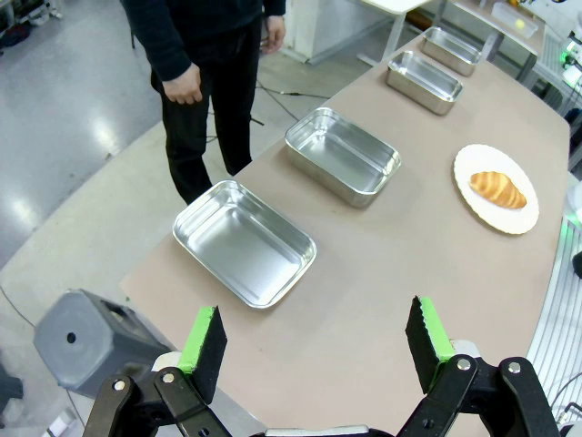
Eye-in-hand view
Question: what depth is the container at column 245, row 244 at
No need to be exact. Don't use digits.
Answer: Fifty-one centimetres.

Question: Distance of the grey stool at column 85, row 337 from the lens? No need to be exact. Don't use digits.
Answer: Eighty centimetres.

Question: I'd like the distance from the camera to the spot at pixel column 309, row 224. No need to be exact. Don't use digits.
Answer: Fifty-three centimetres.

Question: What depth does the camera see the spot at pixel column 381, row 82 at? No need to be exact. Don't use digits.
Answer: Seventy-four centimetres.

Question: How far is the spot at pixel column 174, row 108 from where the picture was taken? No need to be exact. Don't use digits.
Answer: Ninety-three centimetres.

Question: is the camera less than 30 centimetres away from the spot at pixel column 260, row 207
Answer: No.

